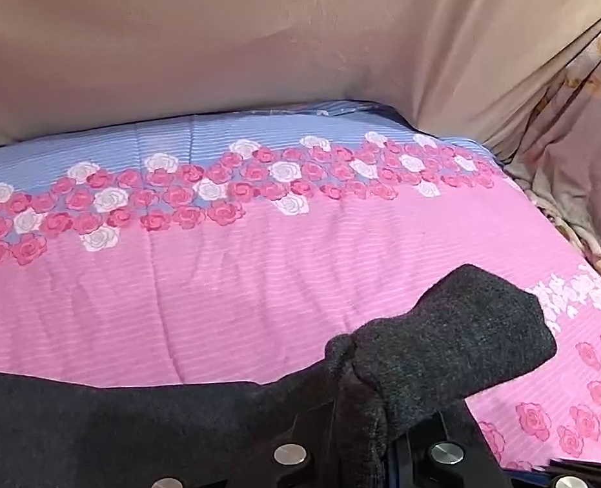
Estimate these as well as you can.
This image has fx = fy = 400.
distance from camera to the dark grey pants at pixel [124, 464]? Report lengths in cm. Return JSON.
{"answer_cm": 17.4}
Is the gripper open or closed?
The gripper looks closed on the dark grey fabric.
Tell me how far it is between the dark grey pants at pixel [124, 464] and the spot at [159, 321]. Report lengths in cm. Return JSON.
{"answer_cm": 12.0}
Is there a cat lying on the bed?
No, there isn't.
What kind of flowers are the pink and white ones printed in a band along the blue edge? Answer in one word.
Roses
